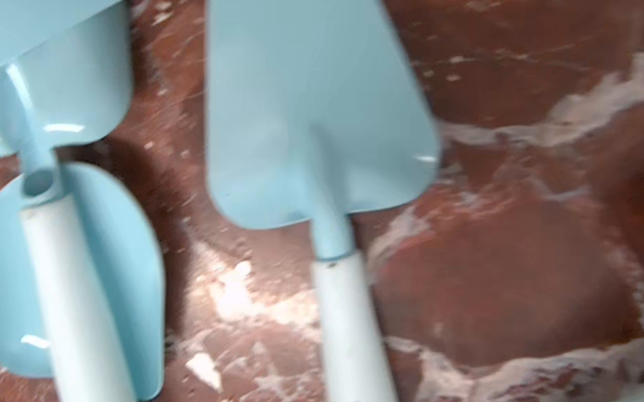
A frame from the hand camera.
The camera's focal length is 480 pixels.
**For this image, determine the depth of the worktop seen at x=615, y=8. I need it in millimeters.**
153 mm

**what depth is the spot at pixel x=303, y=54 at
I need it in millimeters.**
145 mm

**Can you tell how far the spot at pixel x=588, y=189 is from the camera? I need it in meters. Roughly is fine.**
0.17 m

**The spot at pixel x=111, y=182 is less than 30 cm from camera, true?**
yep

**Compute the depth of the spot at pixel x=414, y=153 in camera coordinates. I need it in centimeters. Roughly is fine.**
16 cm

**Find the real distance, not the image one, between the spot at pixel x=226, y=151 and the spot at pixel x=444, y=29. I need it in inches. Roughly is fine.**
3 in

